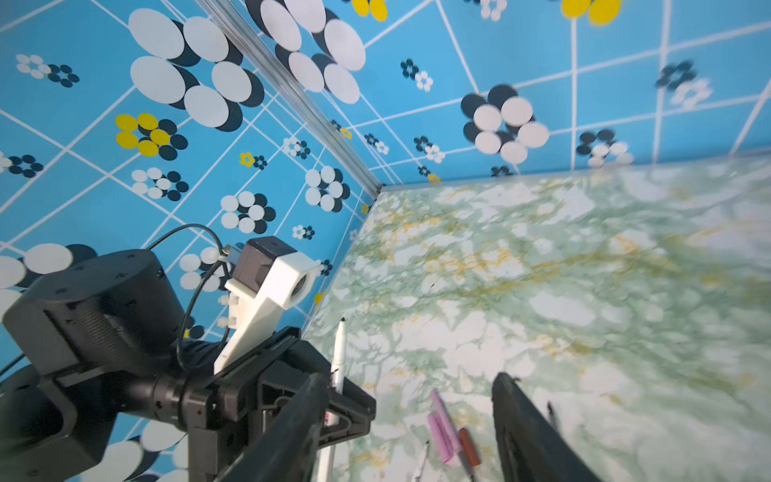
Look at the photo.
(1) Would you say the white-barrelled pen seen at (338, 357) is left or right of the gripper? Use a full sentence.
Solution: With respect to the fingers, the white-barrelled pen seen at (338, 357) is located on the left.
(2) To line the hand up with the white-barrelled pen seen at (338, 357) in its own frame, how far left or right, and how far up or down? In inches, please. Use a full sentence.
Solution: To line the gripper up with the white-barrelled pen seen at (338, 357) in its own frame, it should move 2.1 inches left and 3.6 inches down.
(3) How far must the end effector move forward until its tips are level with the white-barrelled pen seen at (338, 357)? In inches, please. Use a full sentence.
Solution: Counting only the direction the gripper points, the white-barrelled pen seen at (338, 357) is ahead of the jaw tips by 3.5 inches.
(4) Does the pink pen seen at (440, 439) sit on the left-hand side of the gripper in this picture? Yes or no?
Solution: No.
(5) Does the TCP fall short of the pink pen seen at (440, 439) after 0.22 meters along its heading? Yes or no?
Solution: No.
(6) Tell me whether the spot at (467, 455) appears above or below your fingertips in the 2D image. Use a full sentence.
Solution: In the 2D image, the spot at (467, 455) is below the fingertips.
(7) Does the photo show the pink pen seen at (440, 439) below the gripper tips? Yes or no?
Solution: Yes.
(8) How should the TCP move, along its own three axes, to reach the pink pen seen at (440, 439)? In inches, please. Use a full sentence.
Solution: The TCP reaches the pink pen seen at (440, 439) after a tool-frame translation of 1.9 inches right, 12.8 inches down and 6.1 inches forward.
